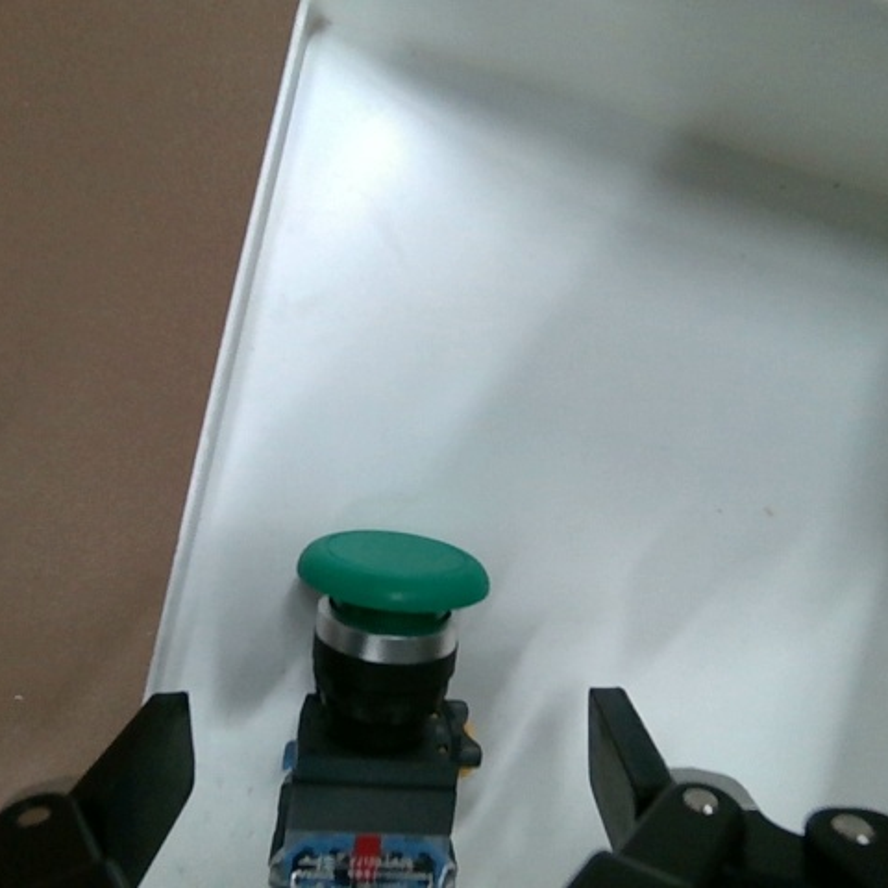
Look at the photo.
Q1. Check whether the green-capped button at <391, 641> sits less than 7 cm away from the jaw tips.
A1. yes

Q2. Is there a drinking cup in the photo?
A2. No, there is no drinking cup in view.

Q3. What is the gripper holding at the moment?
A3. Nothing

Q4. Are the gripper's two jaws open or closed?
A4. Open

